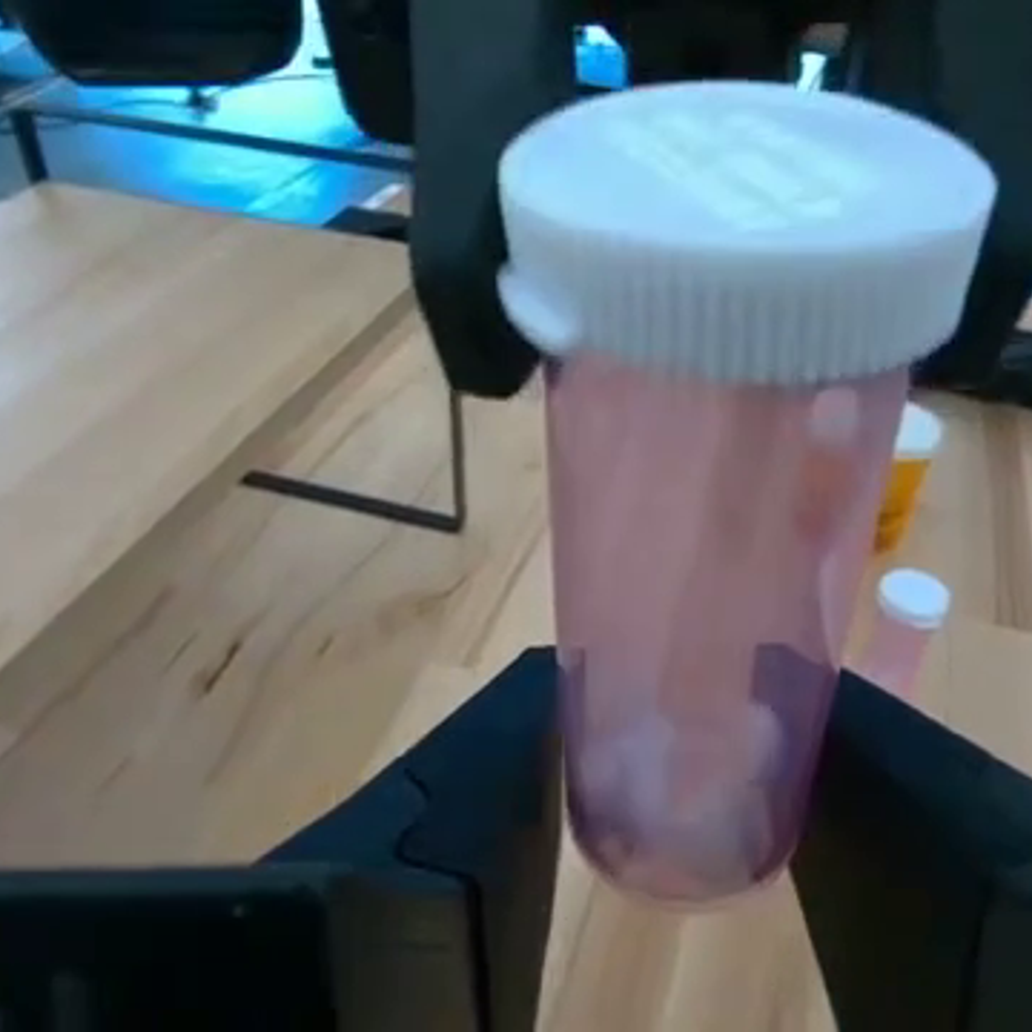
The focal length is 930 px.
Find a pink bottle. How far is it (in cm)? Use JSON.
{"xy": [746, 216], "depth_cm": 5.2}
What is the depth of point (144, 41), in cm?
13.4
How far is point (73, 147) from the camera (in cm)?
316.8
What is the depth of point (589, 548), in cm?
7.1
